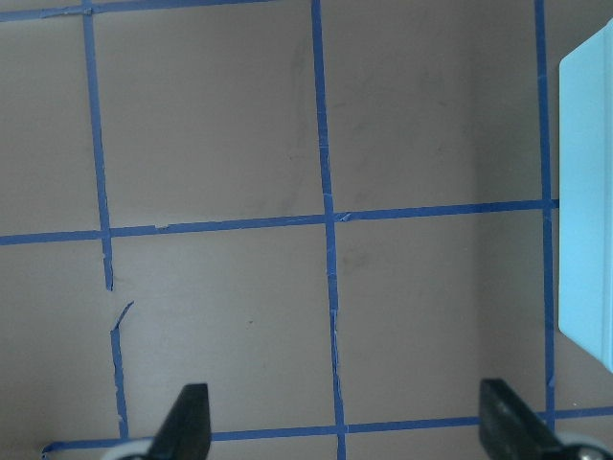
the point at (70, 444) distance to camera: 50 centimeters.
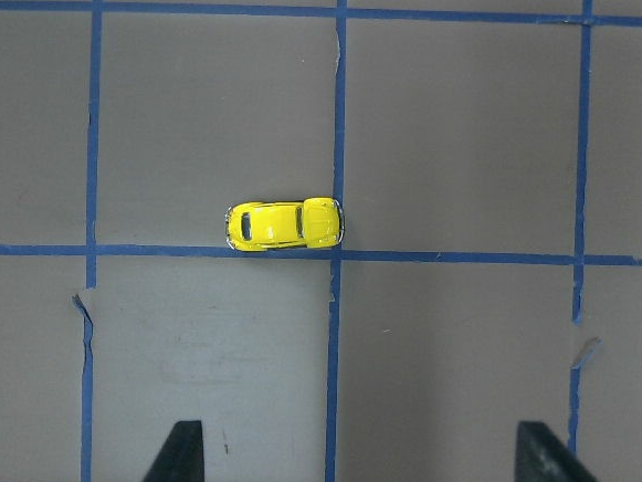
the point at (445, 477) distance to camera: 51 centimeters.
